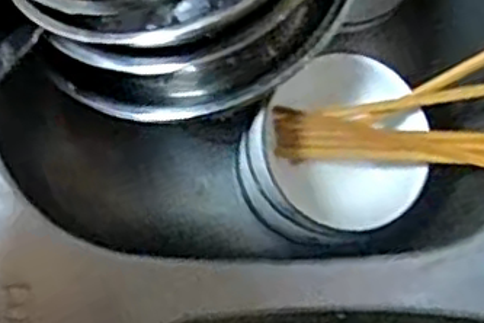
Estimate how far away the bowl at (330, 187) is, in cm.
54.4
